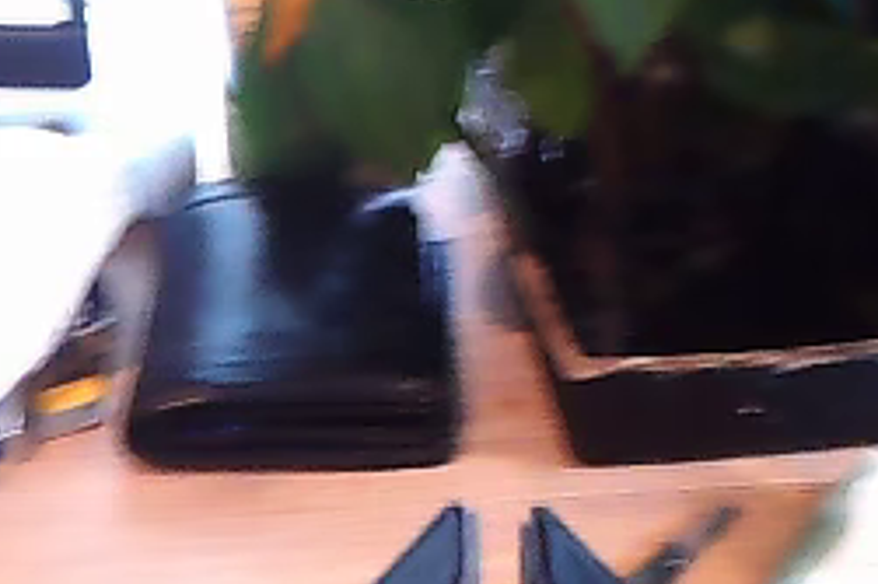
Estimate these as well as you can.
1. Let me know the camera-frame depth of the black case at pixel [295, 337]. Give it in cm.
46.5 cm
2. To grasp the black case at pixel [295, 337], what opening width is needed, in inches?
3.4 in
